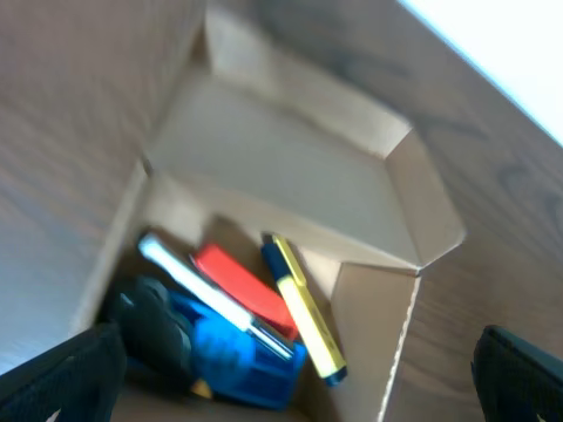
What forward distance along the approach axis separates the fingertips from the red marker located at [216, 264]?
approx. 0.151 m
How much lateral travel brings the tool tip in line with the box located at [282, 156]?
left: 0.010 m
For the blue package located at [244, 373], give the up-or-down offset from the gripper's boresight in the wrist image.
down: 0.160 m
Is the red marker located at [216, 264] on the gripper's right or left side?
left
Would a move to the left bring the gripper in line with the blue package located at [244, 373]? Write 1 for yes and 0 for no.
1
How far away along the pointing direction is the box located at [282, 156] from the gripper fingertips?
approx. 0.190 m
